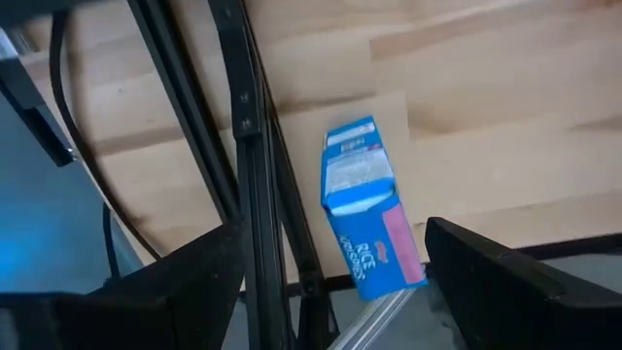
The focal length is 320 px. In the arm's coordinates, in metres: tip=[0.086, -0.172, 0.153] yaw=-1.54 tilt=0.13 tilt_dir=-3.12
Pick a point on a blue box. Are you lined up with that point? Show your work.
Blue box: pixel (360, 195)
Spot straight below the gripper: (326, 104)
Offset right in the picture ≈ 0.015 m
Offset up in the picture ≈ -0.016 m
Picture right, in the arm's axes = (cos(yaw), sin(yaw)) = (cos(-1.54), sin(-1.54)) = (0.031, -1.000)
Picture up, in the arm's axes = (-sin(yaw), cos(yaw)) = (1.000, 0.031)
Move = offset right × picture right + offset up × picture up = 0.015 × (0.031, -1.000) + (-0.016) × (1.000, 0.031) = (-0.016, -0.015) m
Goal = tip + move = (0.086, -0.172) + (-0.016, -0.015) = (0.070, -0.187) m
Length of the move = √((-0.016)² + (-0.015)²) = 0.022 m
Lined up (within 0.02 m)? 0.022 ≥ 0.02, so no
